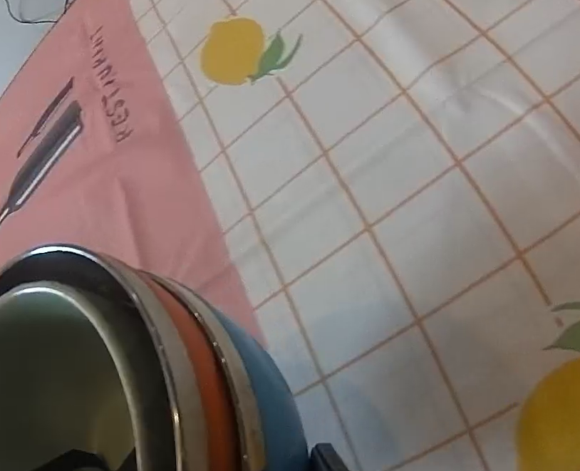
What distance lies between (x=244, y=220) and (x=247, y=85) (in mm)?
87

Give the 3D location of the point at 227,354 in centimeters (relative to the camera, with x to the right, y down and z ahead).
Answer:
(-1.4, 2.7, 12.0)

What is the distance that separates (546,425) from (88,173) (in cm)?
34.6

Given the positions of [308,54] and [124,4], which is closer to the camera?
[308,54]

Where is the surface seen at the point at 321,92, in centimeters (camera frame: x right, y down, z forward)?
(1.7, -7.5, 27.5)

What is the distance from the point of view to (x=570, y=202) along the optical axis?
0.189 m

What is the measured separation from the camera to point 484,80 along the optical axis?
0.224m

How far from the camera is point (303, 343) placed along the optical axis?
0.239 m

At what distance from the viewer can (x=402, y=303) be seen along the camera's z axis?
0.218 metres

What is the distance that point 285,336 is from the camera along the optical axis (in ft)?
0.803

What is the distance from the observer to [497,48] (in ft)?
0.737

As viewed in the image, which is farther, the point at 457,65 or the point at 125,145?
the point at 125,145

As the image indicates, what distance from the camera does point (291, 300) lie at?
25.0 centimetres

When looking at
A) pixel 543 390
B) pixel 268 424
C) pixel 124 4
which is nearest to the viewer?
pixel 268 424

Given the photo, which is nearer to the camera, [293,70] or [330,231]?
[330,231]

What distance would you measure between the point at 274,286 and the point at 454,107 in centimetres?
12.0

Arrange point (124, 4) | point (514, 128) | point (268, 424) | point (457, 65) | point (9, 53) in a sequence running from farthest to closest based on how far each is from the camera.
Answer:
1. point (9, 53)
2. point (124, 4)
3. point (457, 65)
4. point (514, 128)
5. point (268, 424)

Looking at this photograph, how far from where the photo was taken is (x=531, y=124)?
207mm

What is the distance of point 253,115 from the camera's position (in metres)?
0.299

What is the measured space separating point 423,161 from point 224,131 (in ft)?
0.415

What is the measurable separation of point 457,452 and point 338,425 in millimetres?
54

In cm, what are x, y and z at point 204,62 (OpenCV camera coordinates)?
(-5.4, -11.7, 34.2)

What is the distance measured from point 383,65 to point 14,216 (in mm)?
355
